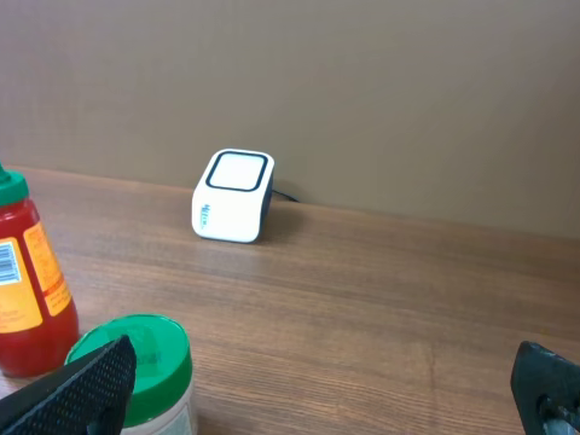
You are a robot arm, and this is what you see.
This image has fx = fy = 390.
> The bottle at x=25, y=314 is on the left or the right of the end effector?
left
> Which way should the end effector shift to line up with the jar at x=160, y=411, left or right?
left
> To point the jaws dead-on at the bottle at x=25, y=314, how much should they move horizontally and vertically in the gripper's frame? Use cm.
21.0 left / 10.5 down
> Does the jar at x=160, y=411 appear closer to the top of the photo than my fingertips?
no
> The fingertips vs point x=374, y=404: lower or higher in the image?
higher
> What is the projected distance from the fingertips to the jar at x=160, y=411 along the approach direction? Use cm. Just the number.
6.9
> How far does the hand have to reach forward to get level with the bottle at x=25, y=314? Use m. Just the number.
0.146
